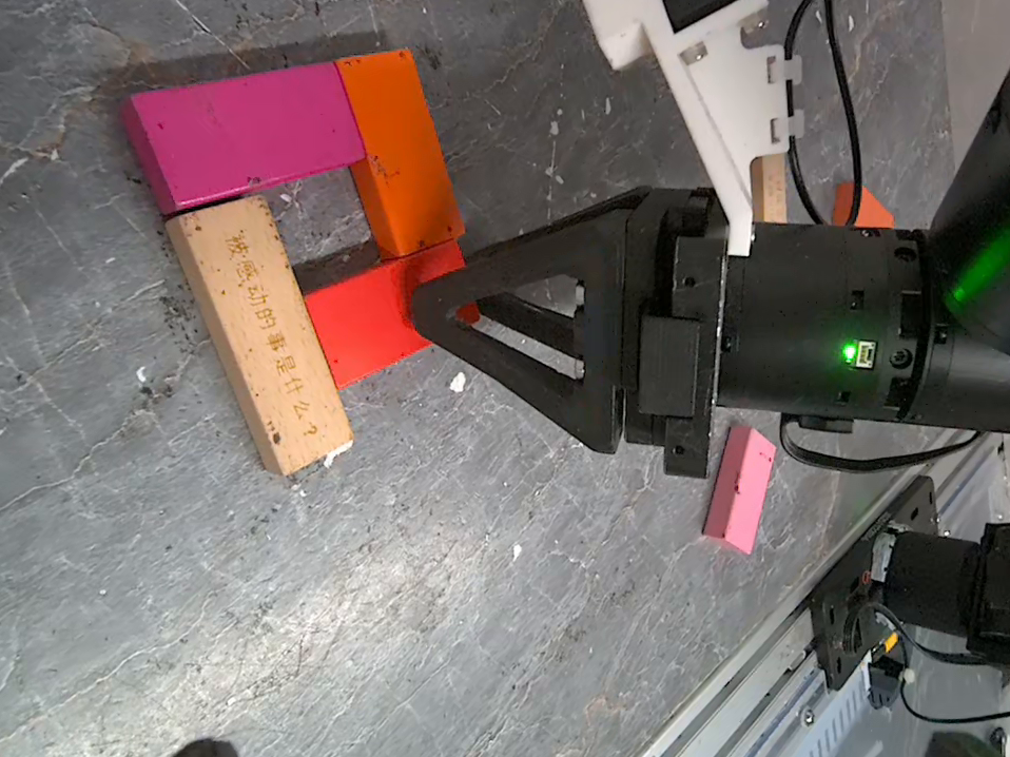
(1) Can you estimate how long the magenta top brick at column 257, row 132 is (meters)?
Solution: 0.06
